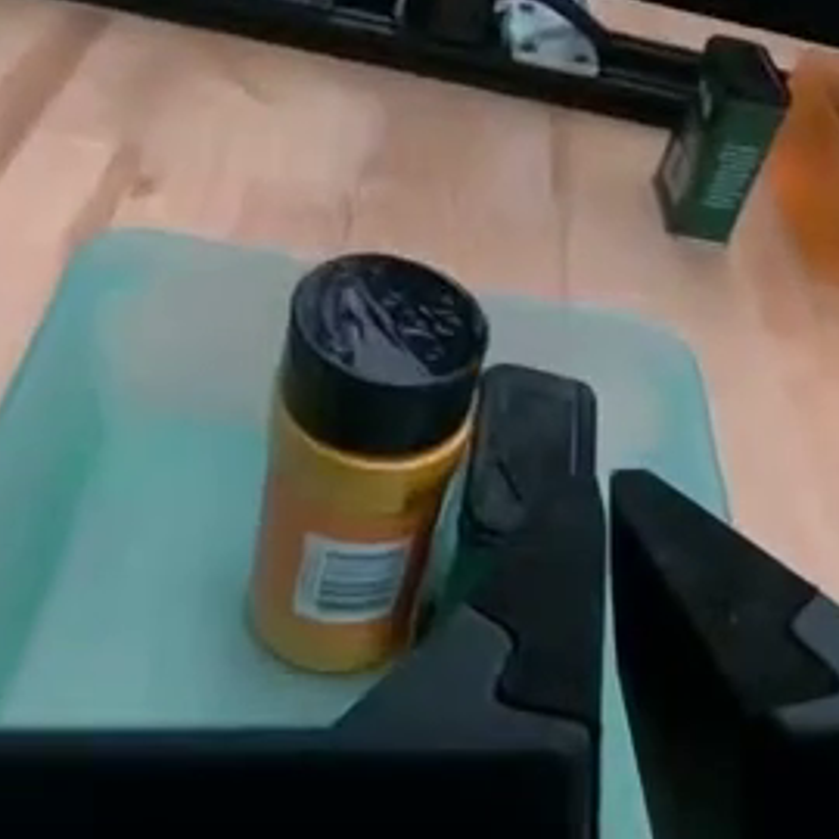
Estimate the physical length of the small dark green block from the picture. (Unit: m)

0.093

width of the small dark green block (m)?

0.042

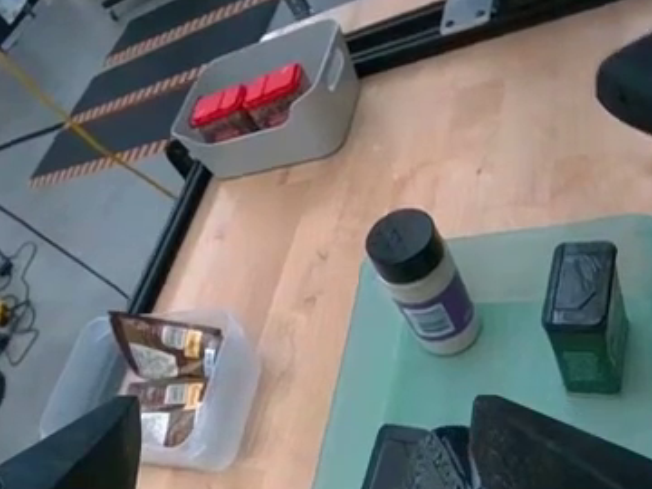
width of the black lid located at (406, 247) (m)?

0.041

